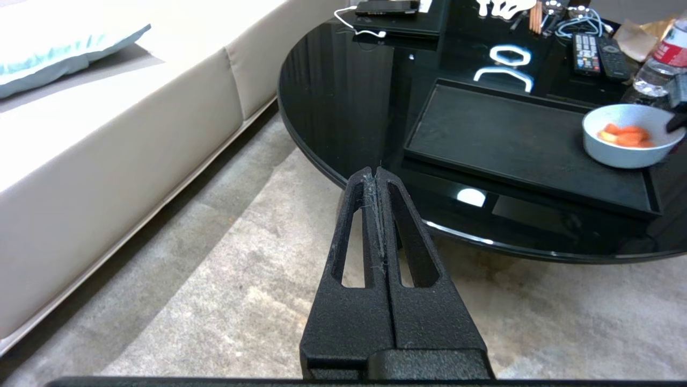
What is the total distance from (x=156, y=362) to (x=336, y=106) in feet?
2.17

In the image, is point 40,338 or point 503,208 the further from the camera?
point 40,338

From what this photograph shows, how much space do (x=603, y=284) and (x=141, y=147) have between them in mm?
1159

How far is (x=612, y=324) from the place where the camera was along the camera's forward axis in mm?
806

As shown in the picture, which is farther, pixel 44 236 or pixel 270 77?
pixel 270 77

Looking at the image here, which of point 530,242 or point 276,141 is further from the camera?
point 276,141

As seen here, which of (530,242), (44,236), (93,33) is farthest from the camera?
(93,33)

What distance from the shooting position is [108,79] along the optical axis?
0.76 metres

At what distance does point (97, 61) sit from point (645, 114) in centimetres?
108.5

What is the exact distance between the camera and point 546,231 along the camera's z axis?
0.45m

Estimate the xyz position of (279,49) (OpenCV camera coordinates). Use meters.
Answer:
(-0.213, -0.490, 1.130)

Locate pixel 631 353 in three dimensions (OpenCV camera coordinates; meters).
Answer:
(0.629, 0.334, 0.762)

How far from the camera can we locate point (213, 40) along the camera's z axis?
2.991 ft

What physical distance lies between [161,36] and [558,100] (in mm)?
953

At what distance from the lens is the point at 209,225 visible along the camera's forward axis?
1014 mm

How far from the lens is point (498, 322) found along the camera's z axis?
0.81 metres

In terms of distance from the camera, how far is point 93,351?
2.536 ft

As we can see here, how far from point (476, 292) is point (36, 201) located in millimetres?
933

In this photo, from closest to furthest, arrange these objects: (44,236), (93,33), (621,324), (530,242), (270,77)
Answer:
(530,242), (44,236), (93,33), (621,324), (270,77)

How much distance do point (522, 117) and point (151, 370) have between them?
2.927 feet

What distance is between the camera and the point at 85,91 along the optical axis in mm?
729

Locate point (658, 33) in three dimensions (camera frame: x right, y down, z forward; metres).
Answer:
(0.685, -0.366, 0.759)

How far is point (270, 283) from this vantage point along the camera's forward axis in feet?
2.89
